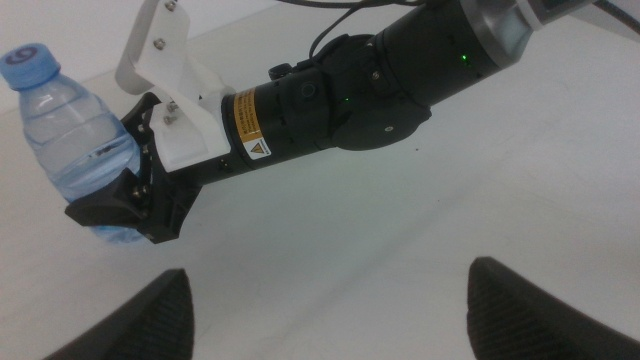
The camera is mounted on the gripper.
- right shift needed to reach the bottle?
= no
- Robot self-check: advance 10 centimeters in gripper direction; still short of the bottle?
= yes
